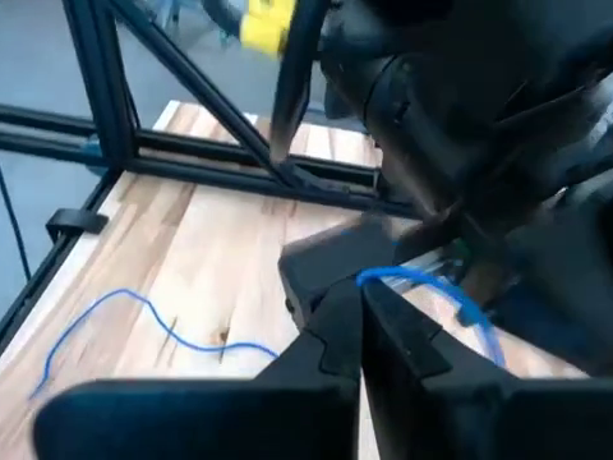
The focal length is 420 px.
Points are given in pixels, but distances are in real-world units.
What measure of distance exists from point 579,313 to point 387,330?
0.089 meters

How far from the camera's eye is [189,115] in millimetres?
645

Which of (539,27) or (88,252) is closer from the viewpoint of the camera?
(539,27)

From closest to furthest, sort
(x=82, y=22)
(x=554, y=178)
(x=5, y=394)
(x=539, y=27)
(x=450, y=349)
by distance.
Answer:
(x=450, y=349), (x=539, y=27), (x=554, y=178), (x=5, y=394), (x=82, y=22)

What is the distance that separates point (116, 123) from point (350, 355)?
542mm

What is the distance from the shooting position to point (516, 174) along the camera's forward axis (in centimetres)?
13.9

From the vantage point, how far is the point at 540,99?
12.0cm

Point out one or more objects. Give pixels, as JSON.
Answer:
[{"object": "thin blue cord", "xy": [415, 277]}]

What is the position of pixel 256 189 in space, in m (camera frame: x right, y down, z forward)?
(-0.066, -0.053, 0.547)

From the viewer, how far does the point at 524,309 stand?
140 millimetres

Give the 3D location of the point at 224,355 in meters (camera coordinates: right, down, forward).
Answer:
(-0.077, 0.118, 0.391)

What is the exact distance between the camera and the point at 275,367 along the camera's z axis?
62mm

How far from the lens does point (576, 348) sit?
5.34 inches

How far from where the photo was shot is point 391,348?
0.072 metres

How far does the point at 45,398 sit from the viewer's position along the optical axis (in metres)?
0.351

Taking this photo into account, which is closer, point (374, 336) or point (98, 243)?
point (374, 336)

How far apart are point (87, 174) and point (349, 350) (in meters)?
0.657

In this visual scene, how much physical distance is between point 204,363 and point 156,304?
83mm
